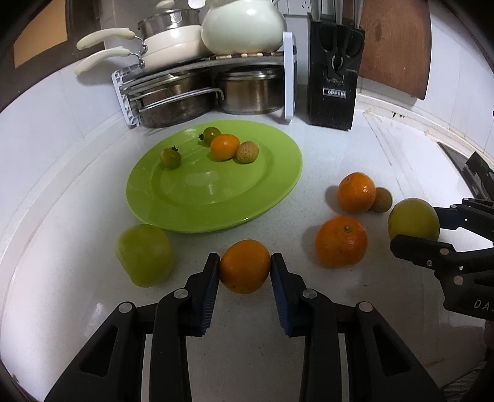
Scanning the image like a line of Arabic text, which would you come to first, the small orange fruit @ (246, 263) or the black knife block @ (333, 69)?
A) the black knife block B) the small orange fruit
A
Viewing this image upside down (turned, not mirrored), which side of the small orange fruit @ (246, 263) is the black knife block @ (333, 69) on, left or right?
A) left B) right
A
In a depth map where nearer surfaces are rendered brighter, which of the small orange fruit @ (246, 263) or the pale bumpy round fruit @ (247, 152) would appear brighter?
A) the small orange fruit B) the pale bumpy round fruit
A
